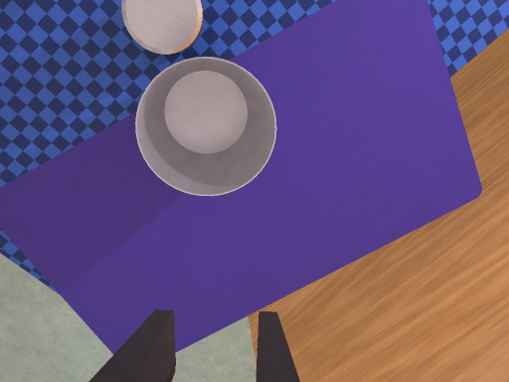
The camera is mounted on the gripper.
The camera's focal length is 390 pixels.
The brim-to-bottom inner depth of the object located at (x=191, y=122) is 102 mm.
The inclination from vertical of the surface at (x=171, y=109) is 90 degrees.
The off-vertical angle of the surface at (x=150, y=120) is 10 degrees.
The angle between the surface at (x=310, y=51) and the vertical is 90 degrees.
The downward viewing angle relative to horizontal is 68 degrees.
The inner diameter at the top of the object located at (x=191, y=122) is 133 mm.
